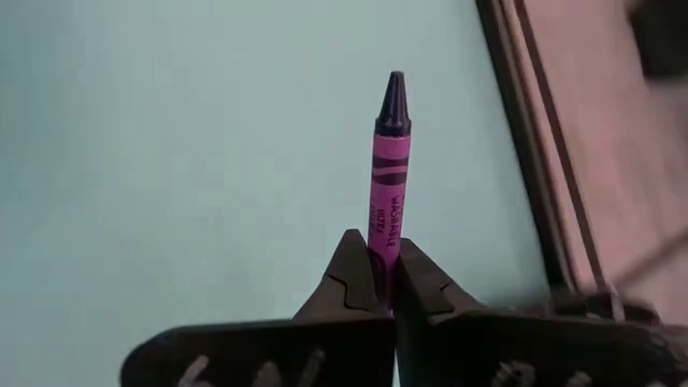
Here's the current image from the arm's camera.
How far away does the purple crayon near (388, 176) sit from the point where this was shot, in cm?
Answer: About 8.0 centimetres.
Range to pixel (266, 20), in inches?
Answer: About 9.1 inches.
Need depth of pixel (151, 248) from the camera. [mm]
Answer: About 190 millimetres.
